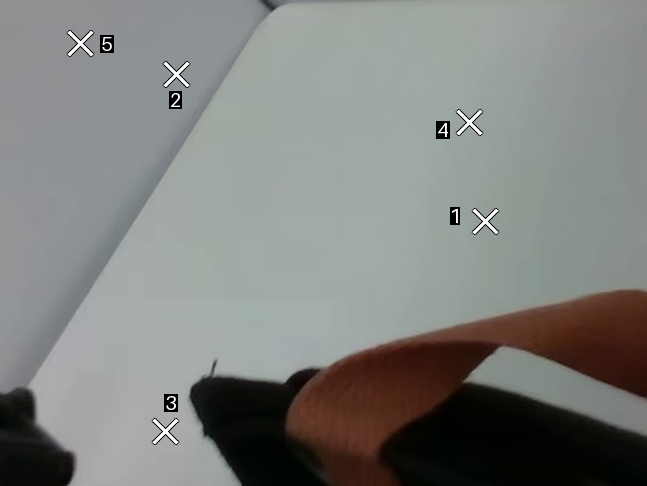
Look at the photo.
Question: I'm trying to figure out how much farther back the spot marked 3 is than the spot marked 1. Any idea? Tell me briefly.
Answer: 0.098 m behind.

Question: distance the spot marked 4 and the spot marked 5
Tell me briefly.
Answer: Just about 0.328 m.

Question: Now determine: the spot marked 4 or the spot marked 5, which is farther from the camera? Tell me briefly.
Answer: The spot marked 5 is further.

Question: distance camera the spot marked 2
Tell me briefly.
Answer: Estimated at 0.812 m.

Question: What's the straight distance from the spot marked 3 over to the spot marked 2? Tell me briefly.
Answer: Roughly 0.307 m in a straight line.

